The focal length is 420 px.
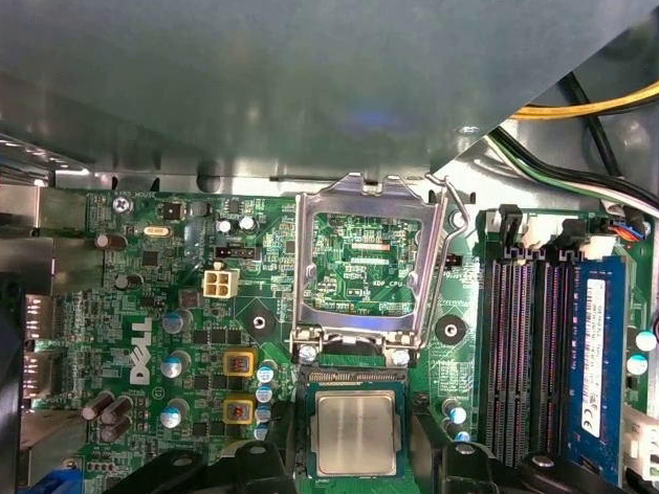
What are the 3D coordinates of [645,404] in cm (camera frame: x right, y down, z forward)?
(12.8, 6.4, 16.6)

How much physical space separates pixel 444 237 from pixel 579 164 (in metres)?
0.069

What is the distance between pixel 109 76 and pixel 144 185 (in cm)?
9.9

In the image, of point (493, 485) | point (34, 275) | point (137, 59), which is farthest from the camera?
point (34, 275)

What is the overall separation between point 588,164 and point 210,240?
0.525ft

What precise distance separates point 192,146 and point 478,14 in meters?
0.093

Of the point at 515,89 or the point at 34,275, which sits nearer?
the point at 515,89

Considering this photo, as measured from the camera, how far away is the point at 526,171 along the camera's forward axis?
0.522 feet

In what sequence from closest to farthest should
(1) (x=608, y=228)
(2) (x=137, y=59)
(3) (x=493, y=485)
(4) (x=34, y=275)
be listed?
(2) (x=137, y=59), (3) (x=493, y=485), (4) (x=34, y=275), (1) (x=608, y=228)

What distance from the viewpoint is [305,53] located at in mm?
64

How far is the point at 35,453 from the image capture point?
13.0 centimetres

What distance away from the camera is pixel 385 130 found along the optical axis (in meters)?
0.102

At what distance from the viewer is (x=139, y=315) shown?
0.162 m

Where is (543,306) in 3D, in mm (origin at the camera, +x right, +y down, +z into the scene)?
(82, 23, 159)

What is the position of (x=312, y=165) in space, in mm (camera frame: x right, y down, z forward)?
(-6, -28, 145)

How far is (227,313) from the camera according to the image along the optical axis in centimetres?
16.3

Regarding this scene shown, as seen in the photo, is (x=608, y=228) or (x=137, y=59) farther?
(x=608, y=228)

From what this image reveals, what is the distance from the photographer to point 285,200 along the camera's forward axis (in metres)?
0.164

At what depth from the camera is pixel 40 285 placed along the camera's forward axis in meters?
0.131

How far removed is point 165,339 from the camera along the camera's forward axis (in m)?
0.162

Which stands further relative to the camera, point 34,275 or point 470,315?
point 470,315

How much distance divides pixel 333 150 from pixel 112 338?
115 millimetres

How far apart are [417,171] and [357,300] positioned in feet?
0.179
